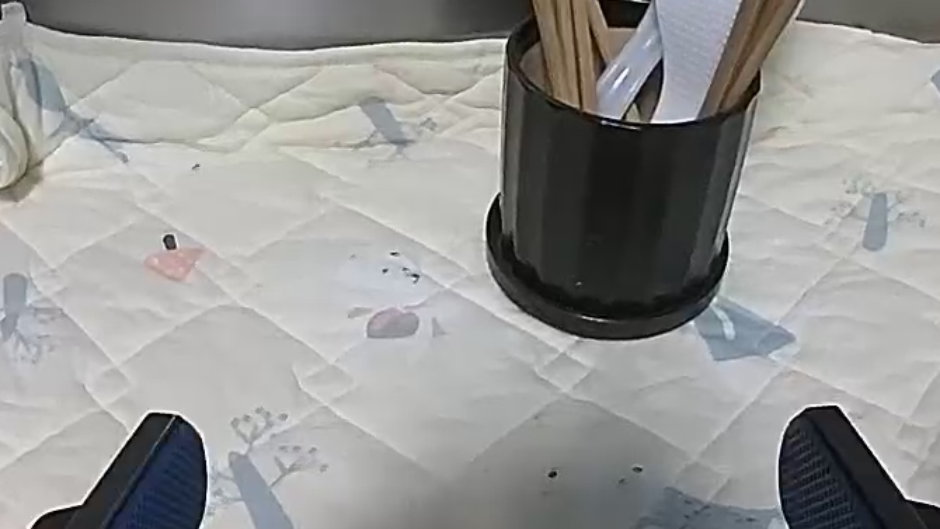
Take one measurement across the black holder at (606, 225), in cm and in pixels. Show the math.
Physical size ≈ 9.6 cm
Edges: (503, 169), (731, 208)
Apparent size = √((731 - 503)² + (208 - 169)²) = 231 px
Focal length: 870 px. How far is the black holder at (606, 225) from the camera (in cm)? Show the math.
Distance from the camera = focal length · physical size / apparent size = 870 · 9.6 / 231 = 36.2 cm
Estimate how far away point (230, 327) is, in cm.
36.8
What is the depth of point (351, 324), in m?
0.371
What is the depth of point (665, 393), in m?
0.345
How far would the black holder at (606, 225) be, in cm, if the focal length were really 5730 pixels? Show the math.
Distance from the camera = focal length · physical size / apparent size = 5730 · 9.6 / 231 = 238.1 cm
